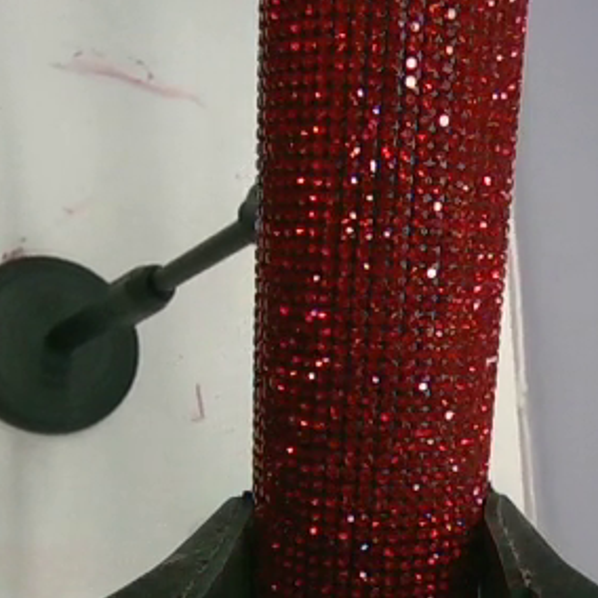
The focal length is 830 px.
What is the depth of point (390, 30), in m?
0.105
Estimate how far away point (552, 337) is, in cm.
81.5
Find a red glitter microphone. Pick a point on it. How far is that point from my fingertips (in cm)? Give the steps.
Where the fingertips would meet: pixel (369, 518), depth ≈ 14.9 cm
Red glitter microphone: pixel (390, 47), depth ≈ 10.5 cm
Forward = object depth − fingertip depth = 10.5 − 14.9 = -4.4 cm
Right of the fingertips ≈ 0.4 cm
Down from the fingertips ≈ -6.6 cm
Distance = √(forward² + right² + down²) = √((-4.4)² + 0.4² + (-6.6)²) = 7.9 cm
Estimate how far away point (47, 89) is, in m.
0.533
